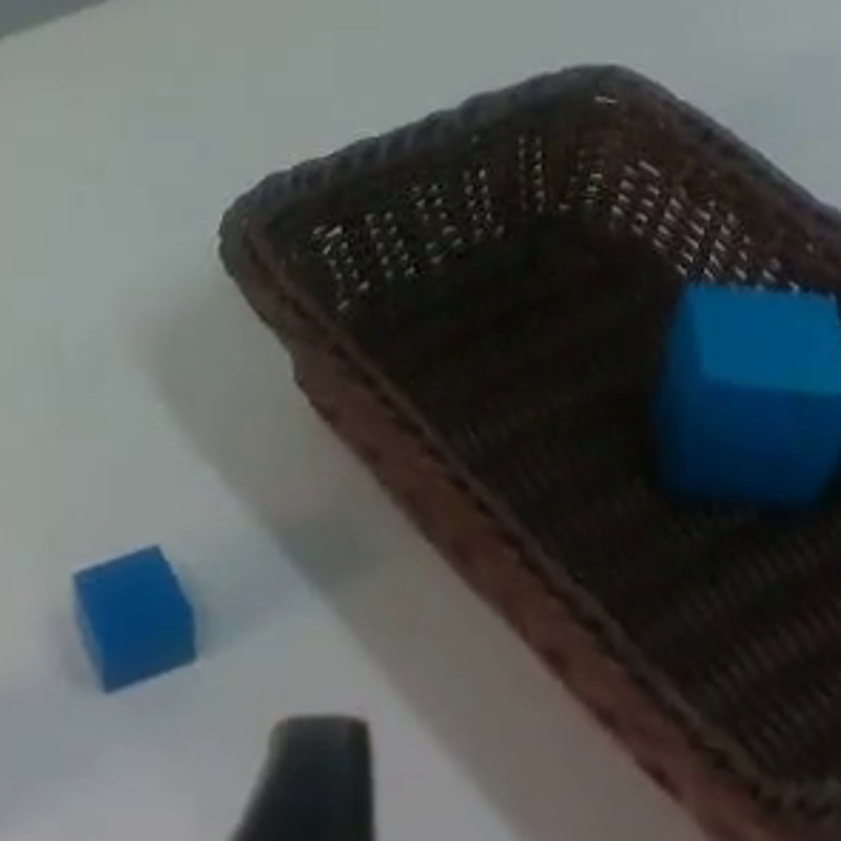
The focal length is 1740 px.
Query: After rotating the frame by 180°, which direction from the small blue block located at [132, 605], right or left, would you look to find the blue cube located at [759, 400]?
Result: Left.
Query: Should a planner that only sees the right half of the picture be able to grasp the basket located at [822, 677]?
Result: Yes.
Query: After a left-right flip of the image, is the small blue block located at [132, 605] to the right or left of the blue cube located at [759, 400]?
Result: Right.
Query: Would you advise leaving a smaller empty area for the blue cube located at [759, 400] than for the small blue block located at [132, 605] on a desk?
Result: No.
